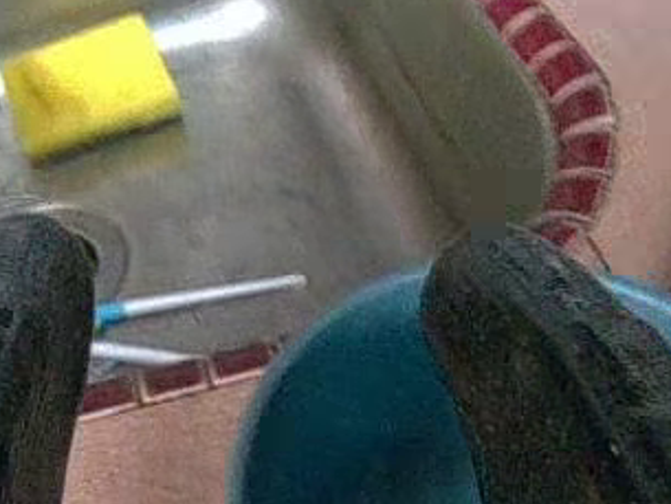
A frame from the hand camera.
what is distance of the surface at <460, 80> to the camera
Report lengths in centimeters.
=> Roughly 37.5 centimeters
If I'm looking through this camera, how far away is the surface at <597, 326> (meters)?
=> Roughly 0.081 meters
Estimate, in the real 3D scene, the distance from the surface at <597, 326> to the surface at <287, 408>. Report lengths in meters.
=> Roughly 0.075 meters
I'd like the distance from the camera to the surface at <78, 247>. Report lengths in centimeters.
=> Roughly 9.9 centimeters
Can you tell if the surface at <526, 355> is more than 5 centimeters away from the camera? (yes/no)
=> Yes
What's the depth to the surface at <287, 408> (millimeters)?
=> Roughly 146 millimeters
